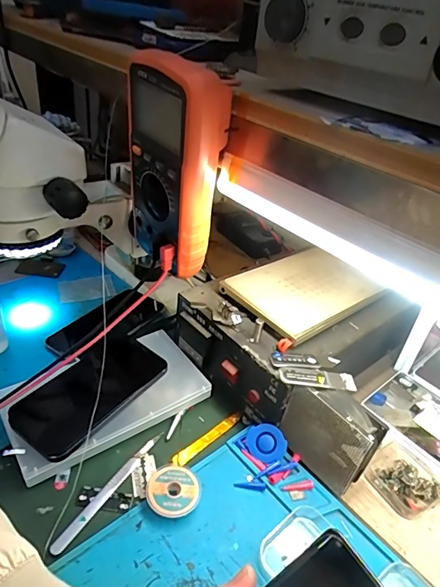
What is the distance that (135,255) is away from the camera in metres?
0.534

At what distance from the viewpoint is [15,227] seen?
41.0 cm

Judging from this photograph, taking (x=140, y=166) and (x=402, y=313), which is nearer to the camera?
(x=140, y=166)

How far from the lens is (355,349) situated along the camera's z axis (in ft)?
1.467

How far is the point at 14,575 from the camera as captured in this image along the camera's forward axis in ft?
0.829

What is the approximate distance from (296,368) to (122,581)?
21.2 cm

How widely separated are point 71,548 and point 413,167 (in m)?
0.354

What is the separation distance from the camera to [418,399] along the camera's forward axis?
1.612 feet

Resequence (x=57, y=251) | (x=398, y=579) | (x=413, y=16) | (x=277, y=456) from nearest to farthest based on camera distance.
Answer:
(x=413, y=16), (x=398, y=579), (x=277, y=456), (x=57, y=251)

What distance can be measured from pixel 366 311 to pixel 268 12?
31.0 cm

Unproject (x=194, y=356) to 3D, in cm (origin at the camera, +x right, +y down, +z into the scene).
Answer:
(-2.8, 6.9, 46.2)

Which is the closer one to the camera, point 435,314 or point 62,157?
point 62,157

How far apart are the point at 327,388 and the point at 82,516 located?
0.229m

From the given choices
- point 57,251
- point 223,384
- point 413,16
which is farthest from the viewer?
point 57,251

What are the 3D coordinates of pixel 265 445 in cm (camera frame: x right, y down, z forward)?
(4.3, 14.4, 39.8)

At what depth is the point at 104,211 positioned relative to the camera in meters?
0.474

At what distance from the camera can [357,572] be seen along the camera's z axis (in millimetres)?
210

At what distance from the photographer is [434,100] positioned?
23.5cm

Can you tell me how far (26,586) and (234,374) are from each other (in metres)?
0.234

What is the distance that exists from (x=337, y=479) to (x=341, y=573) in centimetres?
16.5

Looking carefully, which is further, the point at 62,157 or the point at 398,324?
the point at 398,324

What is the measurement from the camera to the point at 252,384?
1.338 feet

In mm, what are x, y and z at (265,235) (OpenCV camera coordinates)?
(73, -92, 669)
